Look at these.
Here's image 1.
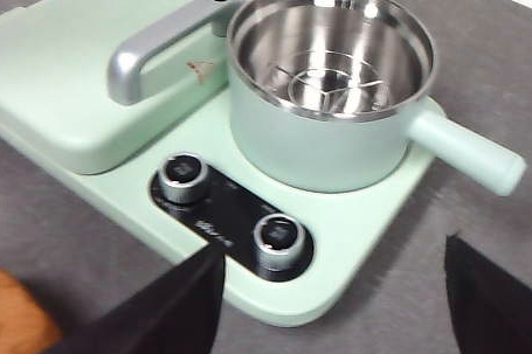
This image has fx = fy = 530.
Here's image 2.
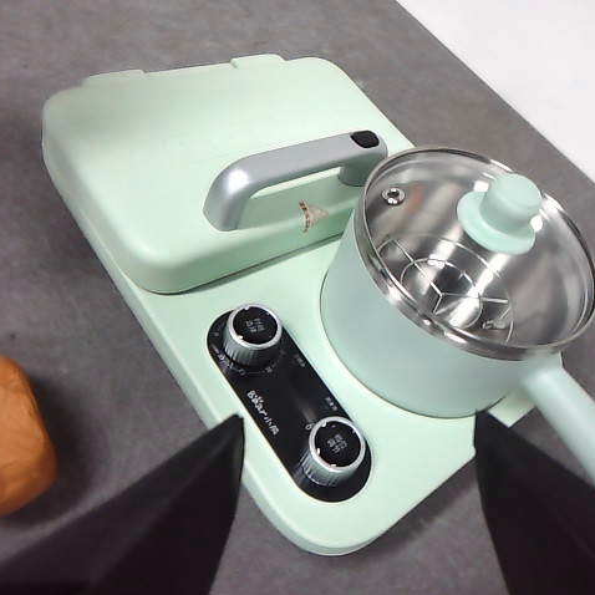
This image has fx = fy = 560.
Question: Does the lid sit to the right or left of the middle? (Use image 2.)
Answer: Right.

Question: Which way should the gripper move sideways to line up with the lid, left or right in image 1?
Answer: Left.

